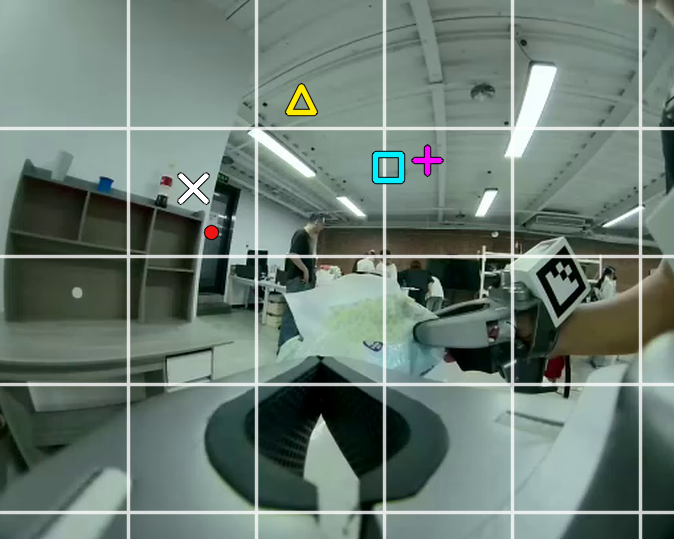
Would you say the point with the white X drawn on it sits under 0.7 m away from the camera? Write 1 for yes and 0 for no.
0

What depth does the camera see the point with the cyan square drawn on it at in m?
approximately 3.07 m

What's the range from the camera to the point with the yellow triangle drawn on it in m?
approximately 1.80 m

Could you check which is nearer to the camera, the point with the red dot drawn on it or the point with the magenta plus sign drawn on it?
the point with the magenta plus sign drawn on it

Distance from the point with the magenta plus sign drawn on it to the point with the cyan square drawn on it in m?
approximately 0.64 m

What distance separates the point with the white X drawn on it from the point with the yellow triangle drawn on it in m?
approximately 1.73 m

